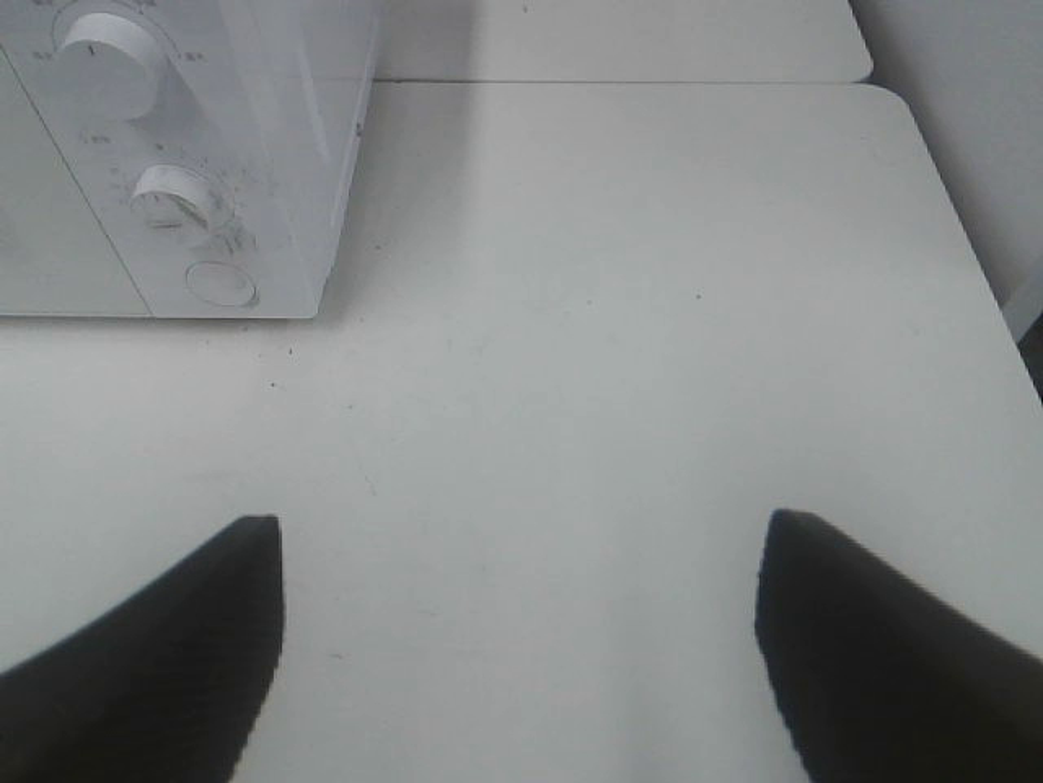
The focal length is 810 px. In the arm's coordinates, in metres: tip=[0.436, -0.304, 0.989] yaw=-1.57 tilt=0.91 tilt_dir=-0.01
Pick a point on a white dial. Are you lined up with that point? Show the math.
White dial: at (114, 66)
Spot straight below the gripper: (503, 759)
Offset right in the picture ≈ -0.149 m
Offset up in the picture ≈ 0.222 m
Picture right, in the arm's axes = (cos(yaw), sin(yaw)) = (cos(-1.57), sin(-1.57)) = (0.001, -1.000)
Picture up, in the arm's axes = (-sin(yaw), cos(yaw)) = (1.000, 0.001)
Move = offset right · picture right + offset up · picture up = -0.149 · (0.001, -1.000) + 0.222 · (1.000, 0.001) = (0.222, 0.149) m
New position = tip + move = (0.436, -0.304) + (0.222, 0.149) = (0.658, -0.155) m
Distance to move = √(0.222² + 0.149²) = 0.267 m
Lined up (within 0.02 m)? 0.267 ≥ 0.02, so no
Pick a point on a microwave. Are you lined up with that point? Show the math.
Microwave: at (180, 134)
Spot straight below the gripper: (503, 759)
Offset right in the picture ≈ -0.142 m
Offset up in the picture ≈ 0.235 m
Picture right, in the arm's axes = (cos(yaw), sin(yaw)) = (cos(-1.57), sin(-1.57)) = (0.001, -1.000)
Picture up, in the arm's axes = (-sin(yaw), cos(yaw)) = (1.000, 0.001)
Move = offset right · picture right + offset up · picture up = -0.142 · (0.001, -1.000) + 0.235 · (1.000, 0.001) = (0.235, 0.142) m
New position = tip + move = (0.436, -0.304) + (0.235, 0.142) = (0.671, -0.162) m
Distance to move = √(0.235² + 0.142²) = 0.275 m
Lined up (within 0.02 m)? 0.275 ≥ 0.02, so no
